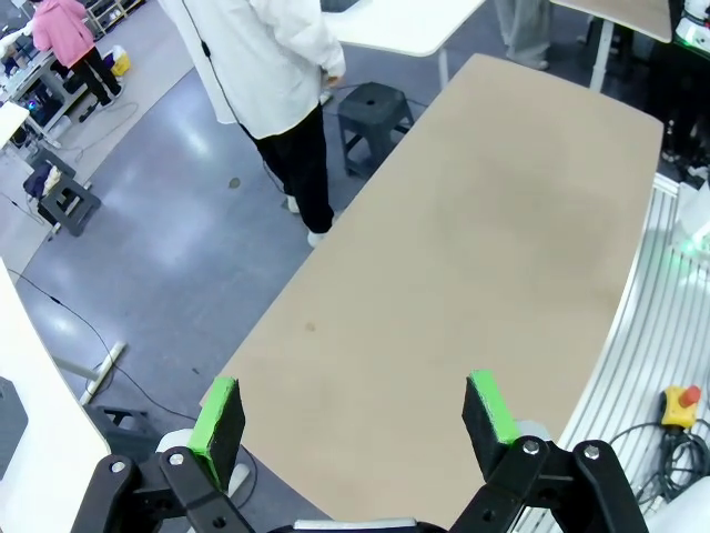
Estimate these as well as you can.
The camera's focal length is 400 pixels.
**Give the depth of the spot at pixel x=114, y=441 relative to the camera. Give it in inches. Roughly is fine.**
51

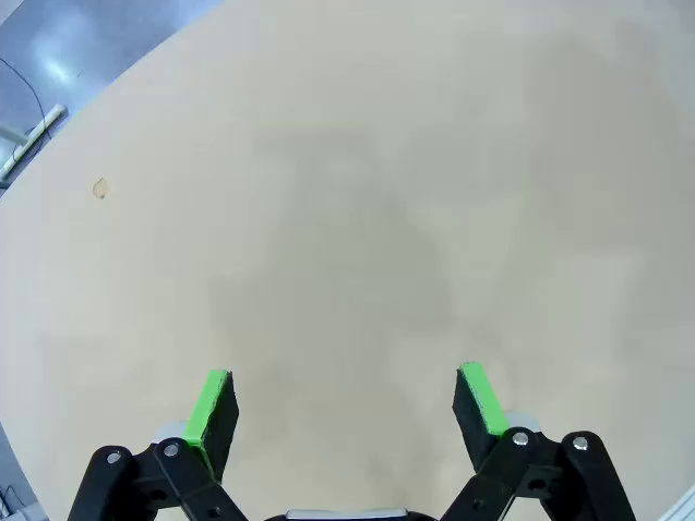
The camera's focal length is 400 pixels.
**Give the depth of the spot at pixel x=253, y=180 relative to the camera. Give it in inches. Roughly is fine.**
11

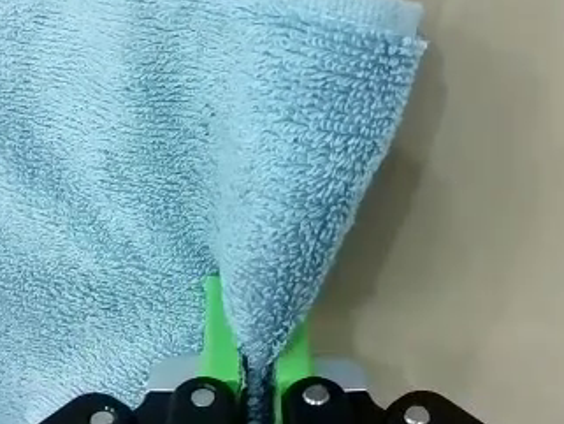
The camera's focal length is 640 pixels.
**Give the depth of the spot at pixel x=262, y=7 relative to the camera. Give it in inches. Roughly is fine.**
4

